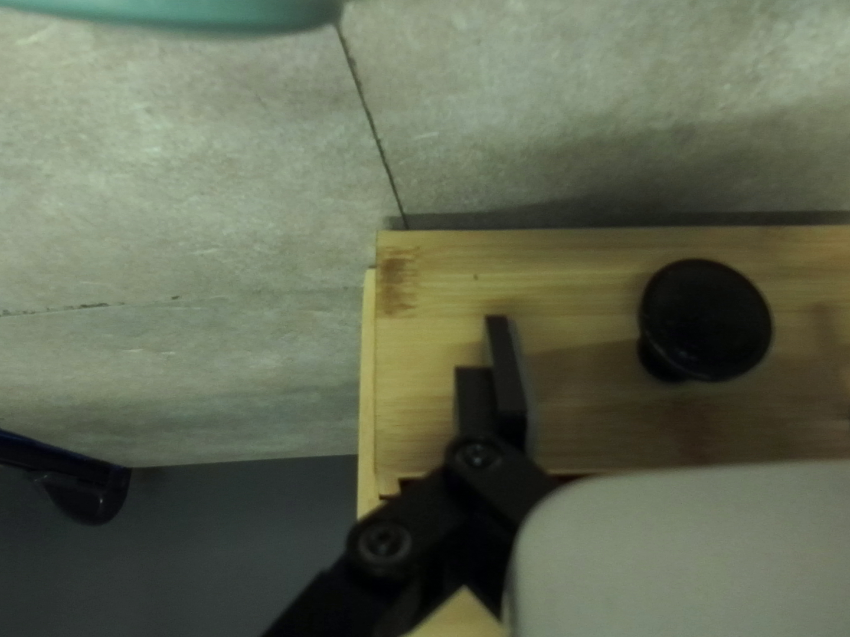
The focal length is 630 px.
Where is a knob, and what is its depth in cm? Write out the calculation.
Location: (706, 312)
Endpoints: (638, 320), (772, 320)
Size in the image = 772 - 638 = 134 px
Real size ≈ 3.4 cm
Distance from the camera = focal length × real size / size in the image = 630 × 3.4 / 134 = 16.0 cm
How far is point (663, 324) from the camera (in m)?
0.158
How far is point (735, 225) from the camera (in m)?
0.200
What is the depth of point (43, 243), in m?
0.199
